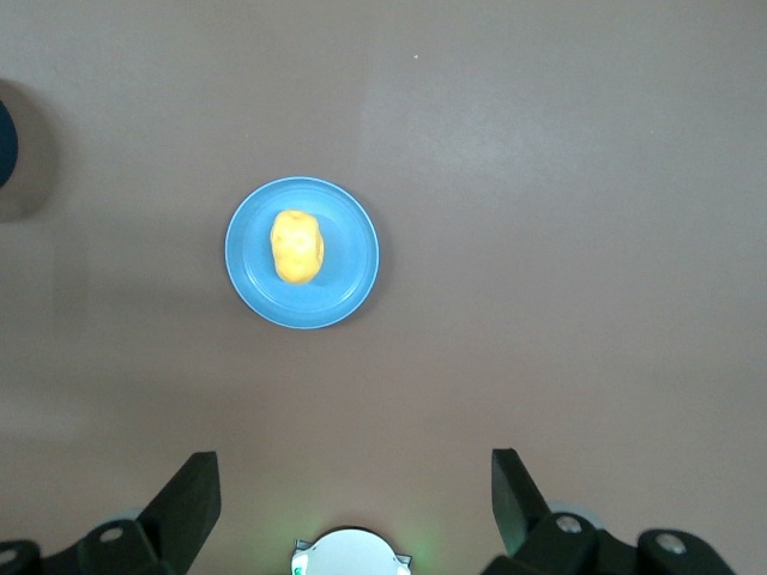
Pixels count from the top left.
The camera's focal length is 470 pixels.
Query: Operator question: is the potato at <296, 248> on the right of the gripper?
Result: nope
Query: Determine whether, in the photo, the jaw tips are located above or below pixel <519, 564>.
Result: above
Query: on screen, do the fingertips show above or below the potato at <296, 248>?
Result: below
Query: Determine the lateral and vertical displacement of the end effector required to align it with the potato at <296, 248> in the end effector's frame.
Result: 9.3 centimeters to the left, 6.3 centimeters up
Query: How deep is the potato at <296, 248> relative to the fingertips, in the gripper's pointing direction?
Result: 40.4 centimeters
